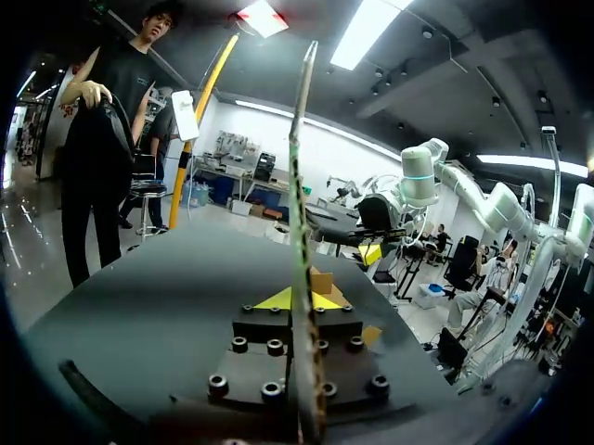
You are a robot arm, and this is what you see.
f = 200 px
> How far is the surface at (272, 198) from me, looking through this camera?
~4.42 metres
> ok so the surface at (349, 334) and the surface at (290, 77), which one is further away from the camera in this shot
the surface at (290, 77)
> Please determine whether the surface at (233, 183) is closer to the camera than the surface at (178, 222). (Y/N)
N
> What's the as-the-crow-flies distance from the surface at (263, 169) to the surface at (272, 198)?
~0.71 metres
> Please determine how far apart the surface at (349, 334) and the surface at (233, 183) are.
~4.43 metres
